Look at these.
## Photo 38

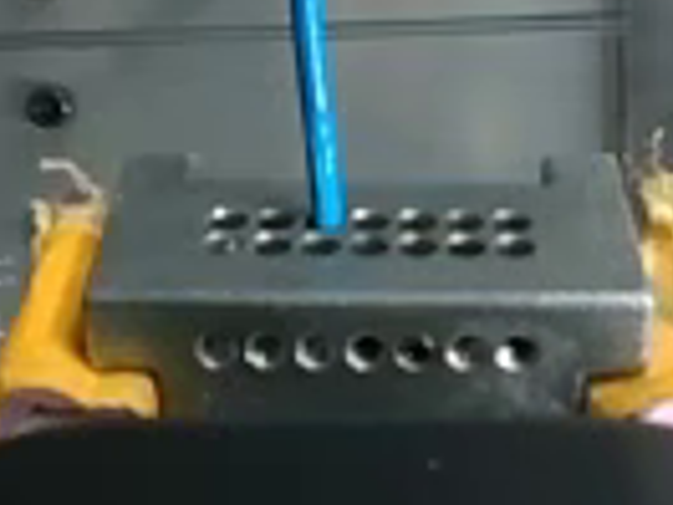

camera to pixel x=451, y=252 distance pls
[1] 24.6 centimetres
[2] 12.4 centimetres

[2] 12.4 centimetres

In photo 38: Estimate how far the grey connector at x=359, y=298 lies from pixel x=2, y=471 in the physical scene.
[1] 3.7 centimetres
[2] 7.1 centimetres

[1] 3.7 centimetres

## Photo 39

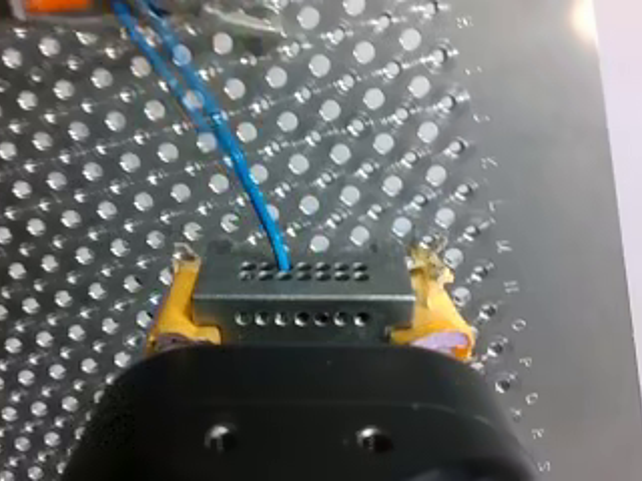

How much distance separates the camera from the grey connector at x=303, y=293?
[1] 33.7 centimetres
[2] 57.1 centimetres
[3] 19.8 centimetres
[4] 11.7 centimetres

[4] 11.7 centimetres

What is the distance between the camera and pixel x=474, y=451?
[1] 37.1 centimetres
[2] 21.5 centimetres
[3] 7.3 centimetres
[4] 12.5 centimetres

[3] 7.3 centimetres

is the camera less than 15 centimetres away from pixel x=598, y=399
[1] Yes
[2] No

[2] No

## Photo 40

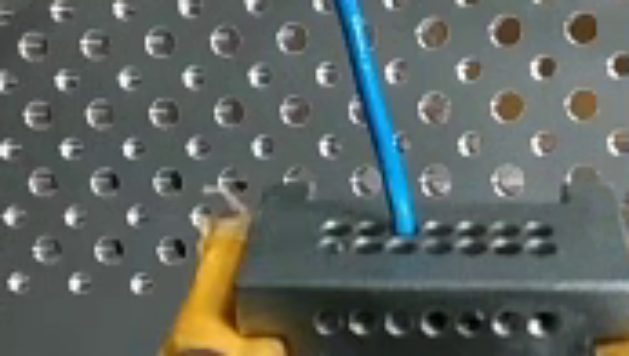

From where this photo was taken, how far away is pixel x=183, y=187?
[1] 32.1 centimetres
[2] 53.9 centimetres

[1] 32.1 centimetres

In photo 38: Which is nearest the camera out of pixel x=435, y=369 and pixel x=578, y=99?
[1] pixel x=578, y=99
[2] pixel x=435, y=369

[2] pixel x=435, y=369

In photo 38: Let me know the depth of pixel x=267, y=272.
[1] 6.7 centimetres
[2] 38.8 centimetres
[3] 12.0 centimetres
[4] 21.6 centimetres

[3] 12.0 centimetres

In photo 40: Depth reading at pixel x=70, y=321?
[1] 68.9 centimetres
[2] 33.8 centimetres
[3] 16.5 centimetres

[2] 33.8 centimetres

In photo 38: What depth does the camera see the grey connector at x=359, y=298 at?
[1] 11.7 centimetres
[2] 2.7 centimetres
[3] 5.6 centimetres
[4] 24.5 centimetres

[1] 11.7 centimetres

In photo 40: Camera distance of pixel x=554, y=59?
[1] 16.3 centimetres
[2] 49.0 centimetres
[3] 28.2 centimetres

[3] 28.2 centimetres

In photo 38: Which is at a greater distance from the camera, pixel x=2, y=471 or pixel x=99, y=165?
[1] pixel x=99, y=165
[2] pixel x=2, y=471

[1] pixel x=99, y=165

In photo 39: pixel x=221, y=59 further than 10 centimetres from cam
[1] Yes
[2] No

[1] Yes

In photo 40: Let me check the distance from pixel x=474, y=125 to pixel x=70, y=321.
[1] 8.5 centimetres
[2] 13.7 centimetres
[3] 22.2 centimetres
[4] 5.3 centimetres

[2] 13.7 centimetres

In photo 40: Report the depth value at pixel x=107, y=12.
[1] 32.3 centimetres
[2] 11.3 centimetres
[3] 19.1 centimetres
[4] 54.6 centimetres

[1] 32.3 centimetres

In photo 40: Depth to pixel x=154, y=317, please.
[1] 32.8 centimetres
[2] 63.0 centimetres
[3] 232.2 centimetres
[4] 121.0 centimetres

[1] 32.8 centimetres

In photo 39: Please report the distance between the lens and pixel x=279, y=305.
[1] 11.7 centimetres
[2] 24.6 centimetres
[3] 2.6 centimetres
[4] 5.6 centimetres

[1] 11.7 centimetres

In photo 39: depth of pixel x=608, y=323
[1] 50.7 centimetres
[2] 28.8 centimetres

[2] 28.8 centimetres

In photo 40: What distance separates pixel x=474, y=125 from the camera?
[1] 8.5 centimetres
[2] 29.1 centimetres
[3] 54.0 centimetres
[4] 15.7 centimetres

[2] 29.1 centimetres

